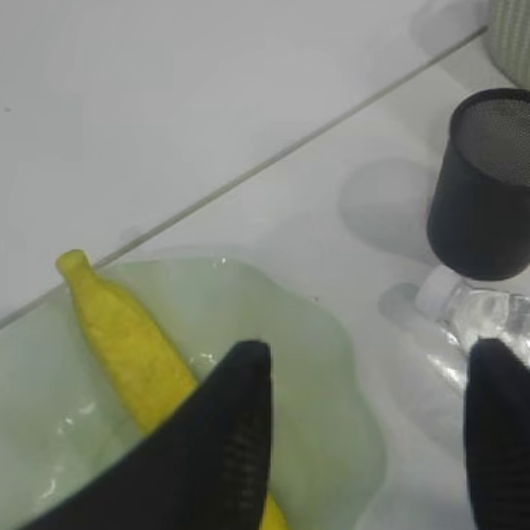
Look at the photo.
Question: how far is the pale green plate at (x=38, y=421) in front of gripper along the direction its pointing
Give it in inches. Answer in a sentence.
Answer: Ignoring sideways offset, the pale green plate at (x=38, y=421) is ahead of the fingertips along the gripper's pointing direction by 8.2 in.

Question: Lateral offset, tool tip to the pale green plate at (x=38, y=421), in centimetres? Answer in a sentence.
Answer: The lateral move that lines the hand up with the pale green plate at (x=38, y=421) is 17.4 cm left.

